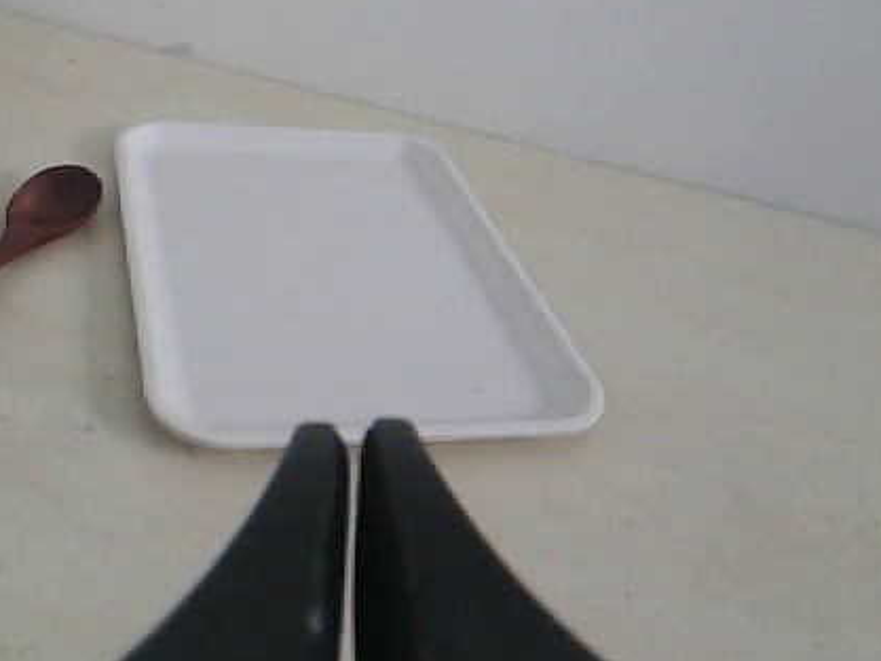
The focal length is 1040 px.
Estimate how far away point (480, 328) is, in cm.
49.9
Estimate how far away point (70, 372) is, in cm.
41.9
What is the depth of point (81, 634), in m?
0.320
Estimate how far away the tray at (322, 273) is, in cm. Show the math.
Actual size ≈ 19.9 cm
Opposite edges: (132, 288), (522, 274)
Size in the image = √((522 - 132)² + (288 - 274)²) = 390 px
Depth = focal length · actual size / size in the image = 1040 · 19.9 / 390 = 53.1 cm
